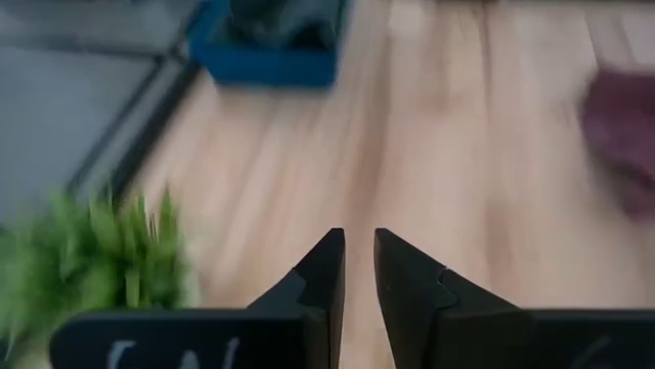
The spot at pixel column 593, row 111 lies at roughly 14.4 inches from the camera.
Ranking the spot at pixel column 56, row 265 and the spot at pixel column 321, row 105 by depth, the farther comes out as the spot at pixel column 321, row 105.
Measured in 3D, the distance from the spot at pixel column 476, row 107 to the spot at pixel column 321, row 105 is 7.5 inches.
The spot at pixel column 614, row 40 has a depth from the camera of 17.7 inches.
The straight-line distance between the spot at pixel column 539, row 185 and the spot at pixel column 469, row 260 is 4.7 inches.
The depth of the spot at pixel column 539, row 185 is 13.6 inches.
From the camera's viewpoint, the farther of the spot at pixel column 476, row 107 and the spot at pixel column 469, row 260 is the spot at pixel column 476, row 107.
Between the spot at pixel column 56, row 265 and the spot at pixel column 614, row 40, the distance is 25.6 inches.
